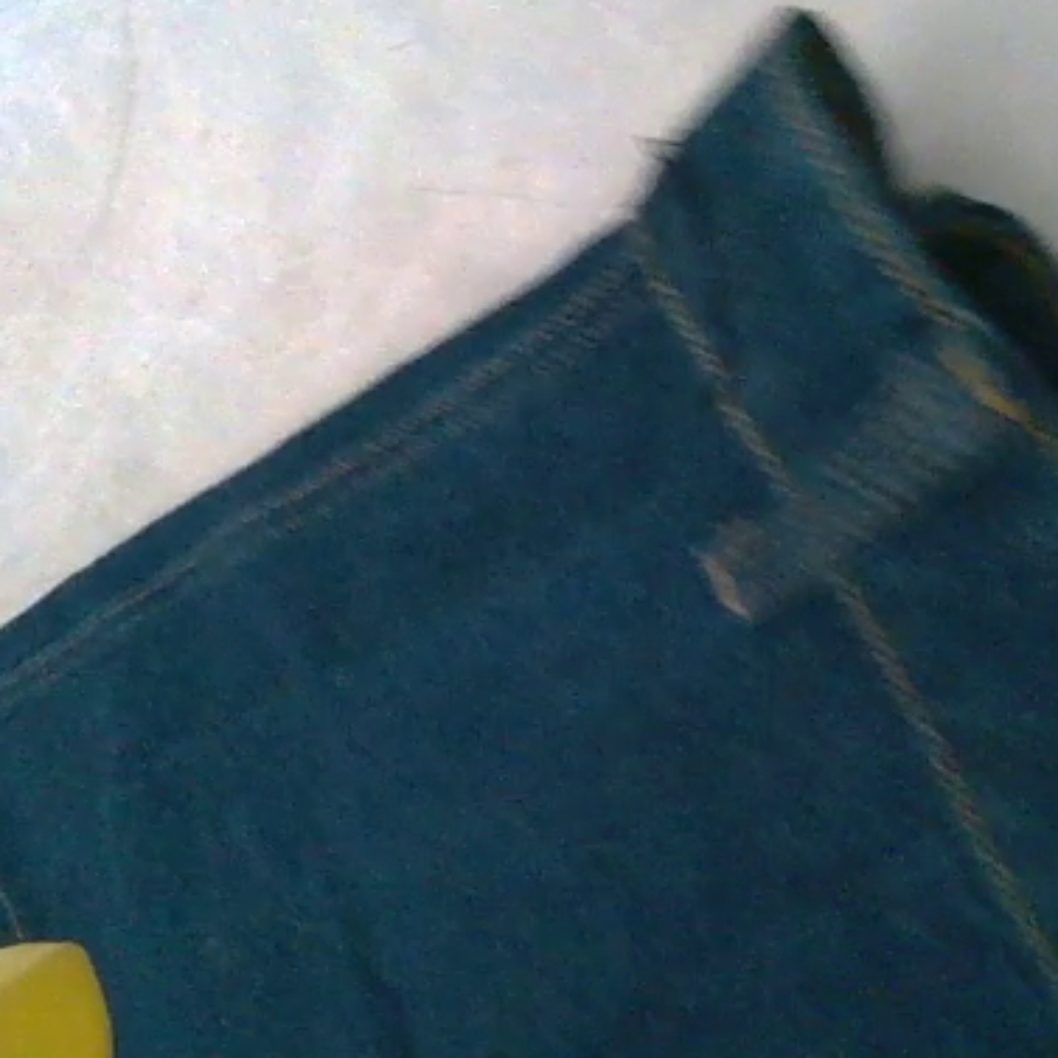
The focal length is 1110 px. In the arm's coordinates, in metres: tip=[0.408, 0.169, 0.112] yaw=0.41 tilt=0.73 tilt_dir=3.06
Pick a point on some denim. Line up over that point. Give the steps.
Denim: at (697, 781)
Spot straight below the gripper: (1039, 739)
Gap right in the picture ≈ -0.057 m
Gap up in the picture ≈ -0.015 m
Picture right, in the arm's axes = (cos(yaw), sin(yaw)) = (cos(0.41), sin(0.41)) = (0.917, 0.399)
Picture up, in the arm's axes = (-sin(yaw), cos(yaw)) = (-0.399, 0.917)
Move = gap right * picture right + gap up * picture up = -0.057 * (0.917, 0.399) + (-0.015) * (-0.399, 0.917) = (-0.046, -0.036) m
Goal = tip + move = (0.408, 0.169) + (-0.046, -0.036) = (0.362, 0.133) m
Distance to move = sqrt((-0.046)^2 + (-0.036)^2) = 0.058 m
Lined up before the move (within 0.02 m)? 0.058 >= 0.02, so no
